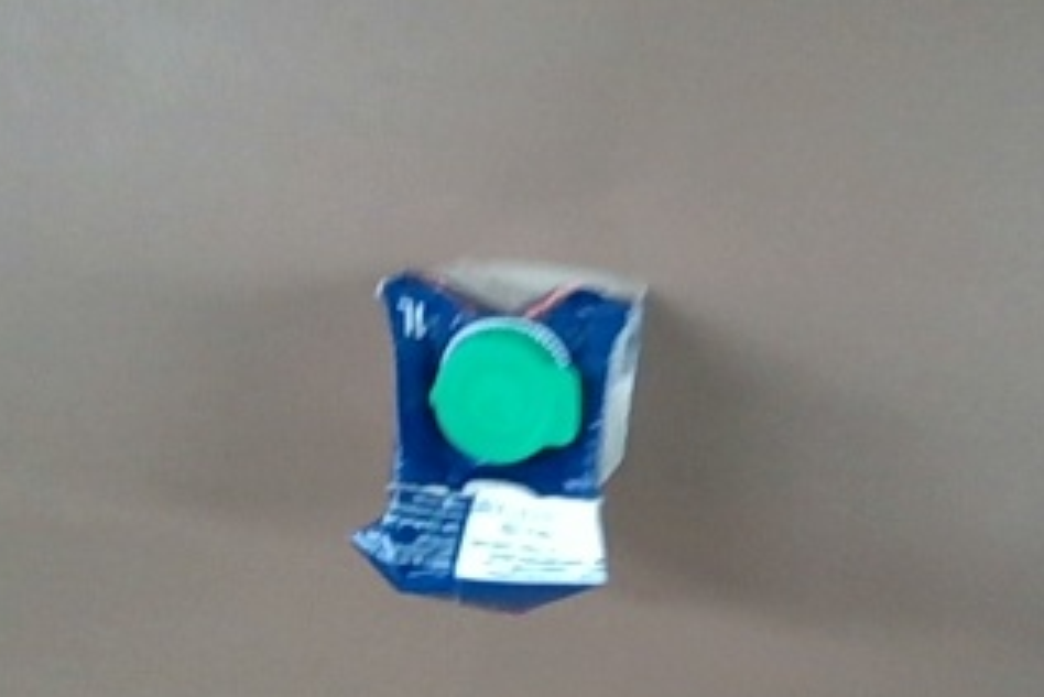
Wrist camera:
- Tell me how far into the scene the round green screw cap sits, measured from the camera. Roughly is fine.
- 30 cm
- How much is the width of the round green screw cap? Roughly is fine.
- 3 cm
